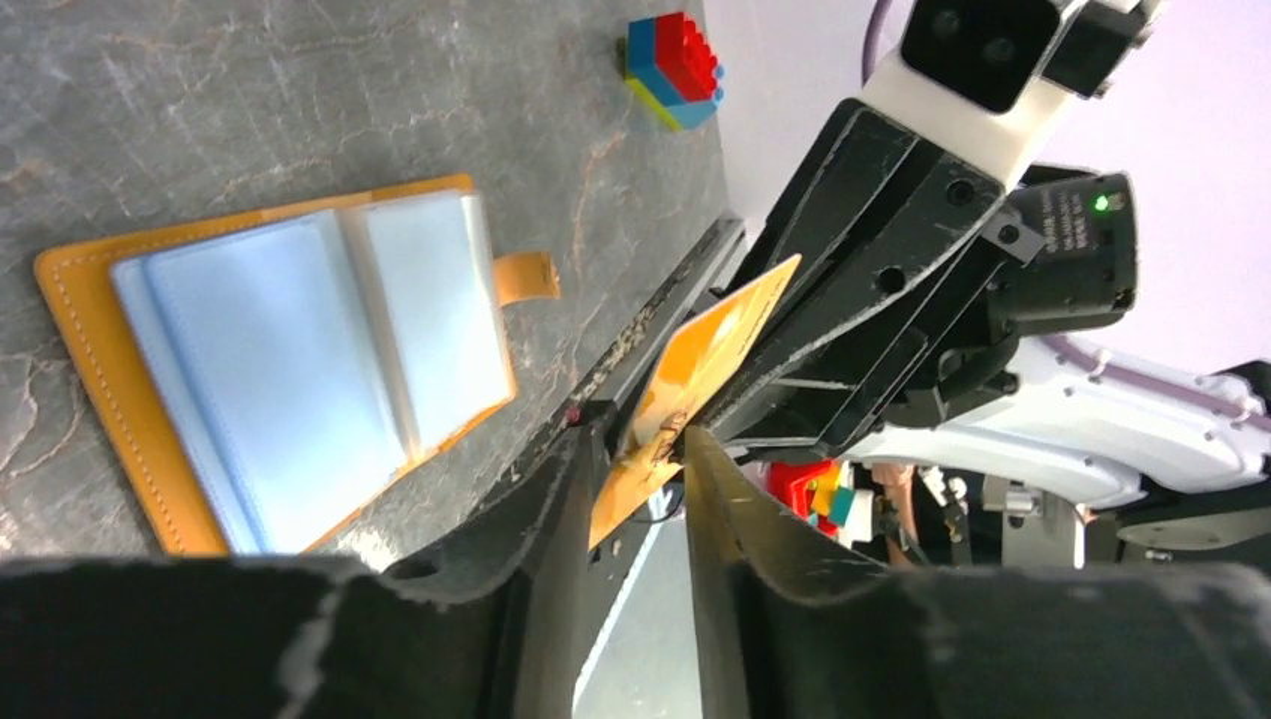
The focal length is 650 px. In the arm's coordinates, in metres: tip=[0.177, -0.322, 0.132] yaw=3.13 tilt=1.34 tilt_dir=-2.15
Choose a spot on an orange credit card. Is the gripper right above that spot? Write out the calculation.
Orange credit card: at (708, 348)
Going straight down, the gripper lands at: (290, 436)
Error right in the image ≈ 0.007 m
Error up in the image ≈ 0.021 m
Image right, in the arm's axes = (cos(yaw), sin(yaw)) = (cos(3.13), sin(3.13)) = (-1.000, 0.012)
Image up, in the arm's axes = (-sin(yaw), cos(yaw)) = (-0.012, -1.000)
Move = error right * image right + error up * image up = 0.007 * (-1.000, 0.012) + 0.021 * (-0.012, -1.000) = (-0.007, -0.021) m
Goal = tip + move = (0.177, -0.322) + (-0.007, -0.021) = (0.170, -0.343) m
Distance to move = sqrt((-0.007)^2 + (-0.021)^2) = 0.022 m
Lined up (within 0.02 m)? 0.022 >= 0.02, so no
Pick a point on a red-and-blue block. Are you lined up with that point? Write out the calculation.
Red-and-blue block: at (673, 63)
Going straight down, the gripper lands at: (290, 436)
Error right in the image ≈ 0.231 m
Error up in the image ≈ 0.229 m
Image right, in the arm's axes = (cos(yaw), sin(yaw)) = (cos(3.13), sin(3.13)) = (-1.000, 0.012)
Image up, in the arm's axes = (-sin(yaw), cos(yaw)) = (-0.012, -1.000)
Move = error right * image right + error up * image up = 0.231 * (-1.000, 0.012) + 0.229 * (-0.012, -1.000) = (-0.234, -0.226) m
Goal = tip + move = (0.177, -0.322) + (-0.234, -0.226) = (-0.057, -0.548) m
Distance to move = sqrt((-0.234)^2 + (-0.226)^2) = 0.325 m
Lined up (within 0.02 m)? 0.325 >= 0.02, so no
